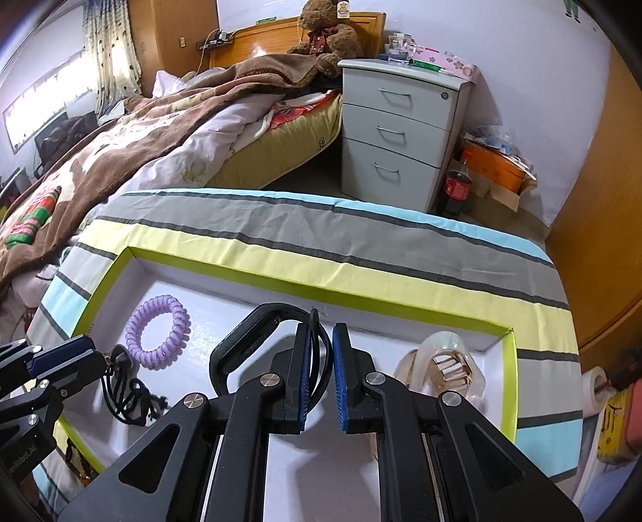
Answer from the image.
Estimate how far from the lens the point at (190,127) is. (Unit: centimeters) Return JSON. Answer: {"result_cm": 50.8}
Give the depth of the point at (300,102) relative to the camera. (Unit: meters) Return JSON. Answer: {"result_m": 0.718}
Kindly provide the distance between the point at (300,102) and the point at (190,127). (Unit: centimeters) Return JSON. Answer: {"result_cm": 40.0}
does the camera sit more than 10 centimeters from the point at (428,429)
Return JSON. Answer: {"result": false}
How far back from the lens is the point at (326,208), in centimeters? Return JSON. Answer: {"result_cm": 21.6}
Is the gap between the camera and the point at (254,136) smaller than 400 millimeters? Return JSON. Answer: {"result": false}
